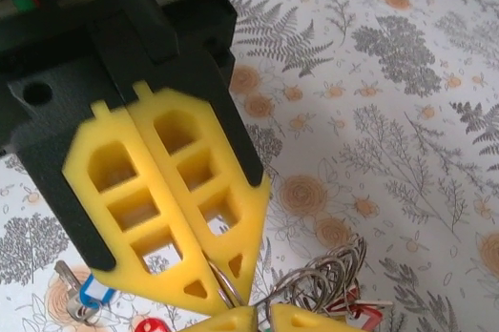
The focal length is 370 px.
> Suppose two copies of the red tag at pixel (149, 330) slid sideways at the same speed in opposite directions. Which way, right or left, is the one that exits the photo last going?
1) left 2) right
2
> To push the blue-tagged key at pixel (94, 295) off the farther of the photo's left and right edges, which side of it do I poke, left or right?
1) right 2) left
2
